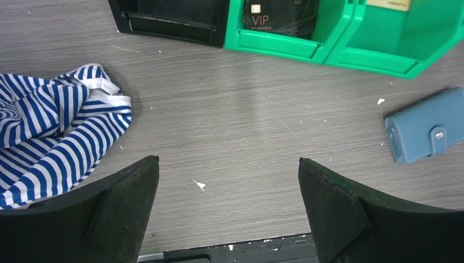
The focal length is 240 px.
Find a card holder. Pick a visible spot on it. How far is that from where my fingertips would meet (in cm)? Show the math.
Where the fingertips would meet: pixel (227, 161), depth ~ 14.9 cm
Card holder: pixel (424, 128), depth ~ 31.6 cm
Ahead = object depth - fingertip depth = 31.6 - 14.9 = 16.7 cm
Right of the fingertips ~ 26.2 cm
Down from the fingertips ~ -2.4 cm
Total distance = sqrt(ahead**2 + right**2 + down**2) = sqrt(16.7**2 + 26.2**2 + (-2.4)**2) = 31.2 cm
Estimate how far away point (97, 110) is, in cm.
29.5
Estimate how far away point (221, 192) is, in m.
0.341
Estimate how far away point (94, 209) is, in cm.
8.0
